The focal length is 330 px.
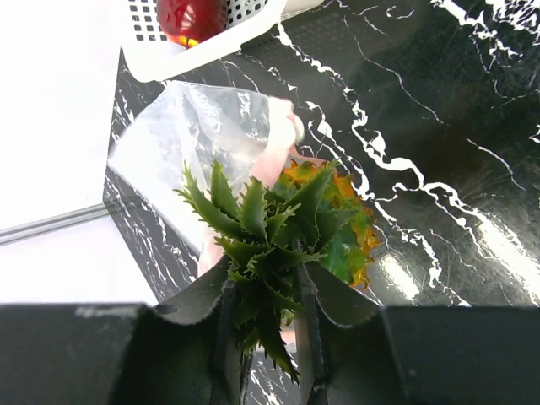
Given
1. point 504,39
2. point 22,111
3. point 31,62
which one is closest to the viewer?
point 504,39

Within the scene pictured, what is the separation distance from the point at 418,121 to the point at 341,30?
0.369ft

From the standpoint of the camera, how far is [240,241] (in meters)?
0.124

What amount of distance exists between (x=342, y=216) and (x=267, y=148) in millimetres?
54

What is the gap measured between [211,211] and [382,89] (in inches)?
9.14

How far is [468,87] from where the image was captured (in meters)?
0.245

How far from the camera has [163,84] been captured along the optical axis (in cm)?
54.7

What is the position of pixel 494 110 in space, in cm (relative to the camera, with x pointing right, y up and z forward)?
(16.1, 6.9, 23.7)

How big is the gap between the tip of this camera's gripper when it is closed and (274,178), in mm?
42

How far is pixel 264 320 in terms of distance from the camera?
124 millimetres

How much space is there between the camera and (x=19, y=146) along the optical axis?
663mm

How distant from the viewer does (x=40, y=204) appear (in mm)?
822

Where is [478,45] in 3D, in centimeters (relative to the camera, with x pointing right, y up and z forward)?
(14.7, 11.5, 23.4)

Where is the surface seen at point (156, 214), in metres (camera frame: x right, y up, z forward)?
(-0.249, -0.018, 0.702)

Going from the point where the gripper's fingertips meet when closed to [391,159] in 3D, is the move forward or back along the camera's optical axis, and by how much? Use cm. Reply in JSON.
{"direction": "forward", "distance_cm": 15.3}

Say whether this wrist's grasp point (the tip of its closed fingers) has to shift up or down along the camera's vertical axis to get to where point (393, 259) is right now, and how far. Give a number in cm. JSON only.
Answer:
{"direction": "down", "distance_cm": 3.4}

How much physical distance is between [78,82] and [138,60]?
1.122ft

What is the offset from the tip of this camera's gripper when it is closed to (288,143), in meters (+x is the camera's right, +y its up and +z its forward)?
(0.010, 0.053, 0.028)

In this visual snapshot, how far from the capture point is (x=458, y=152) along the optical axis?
0.859ft

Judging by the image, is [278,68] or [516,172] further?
[278,68]

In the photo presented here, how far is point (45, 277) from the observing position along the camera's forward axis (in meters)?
0.803

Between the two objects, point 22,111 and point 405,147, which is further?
point 22,111

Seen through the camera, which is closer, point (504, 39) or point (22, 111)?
point (504, 39)

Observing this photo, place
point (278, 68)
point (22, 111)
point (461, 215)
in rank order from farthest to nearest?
point (22, 111), point (278, 68), point (461, 215)

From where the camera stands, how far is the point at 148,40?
38.9 cm

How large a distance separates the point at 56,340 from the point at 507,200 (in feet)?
0.962

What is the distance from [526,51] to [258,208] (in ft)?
0.732
